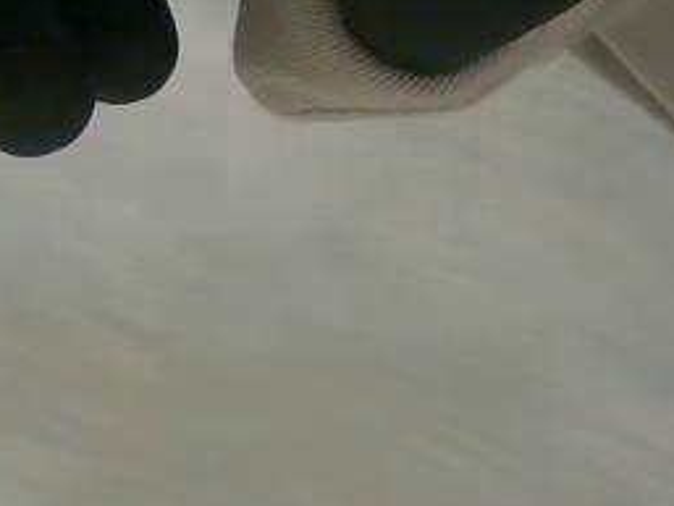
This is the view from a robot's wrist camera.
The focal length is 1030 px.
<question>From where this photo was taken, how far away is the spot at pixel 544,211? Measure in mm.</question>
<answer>approx. 575 mm</answer>
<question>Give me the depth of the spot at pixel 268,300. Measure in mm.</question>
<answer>approx. 612 mm</answer>
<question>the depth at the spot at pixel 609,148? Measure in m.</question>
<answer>approx. 0.571 m</answer>
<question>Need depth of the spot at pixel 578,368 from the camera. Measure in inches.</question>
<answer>approx. 21.9 in</answer>
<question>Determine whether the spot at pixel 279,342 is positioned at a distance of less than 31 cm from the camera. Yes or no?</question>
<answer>no</answer>
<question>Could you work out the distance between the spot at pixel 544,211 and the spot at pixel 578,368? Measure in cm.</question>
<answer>approx. 8.3 cm</answer>
